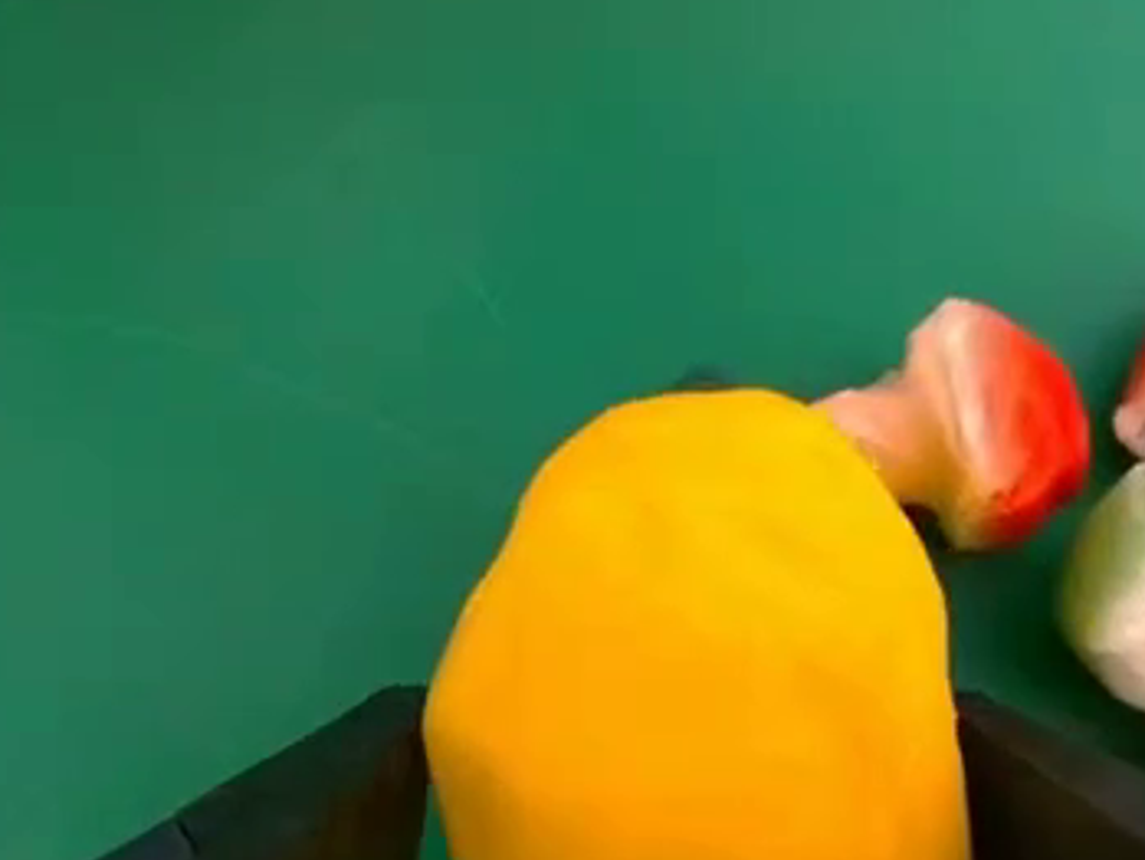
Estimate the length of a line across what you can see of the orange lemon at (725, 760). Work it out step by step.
Actual size ≈ 4.4 cm
Edges: (437, 790), (956, 737)
Size in pixels = √((956 − 437)² + (790 − 737)²) = 522 px
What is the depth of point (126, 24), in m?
0.138
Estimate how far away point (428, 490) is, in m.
0.131
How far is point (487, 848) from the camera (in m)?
0.089
